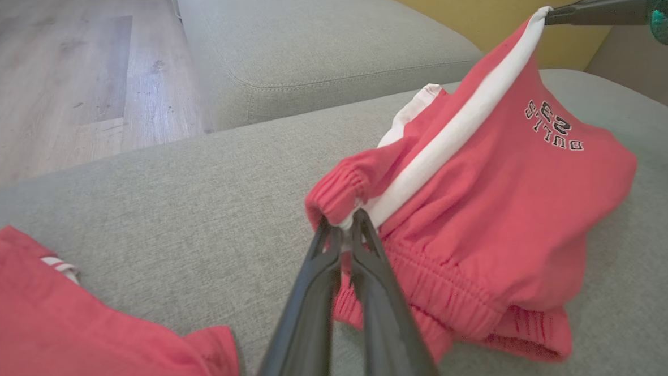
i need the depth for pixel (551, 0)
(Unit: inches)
19.7
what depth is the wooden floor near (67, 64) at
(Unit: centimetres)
114.8
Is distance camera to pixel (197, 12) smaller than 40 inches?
Yes
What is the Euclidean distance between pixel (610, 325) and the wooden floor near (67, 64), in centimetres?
172.7
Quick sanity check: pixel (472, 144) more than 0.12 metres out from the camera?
Yes
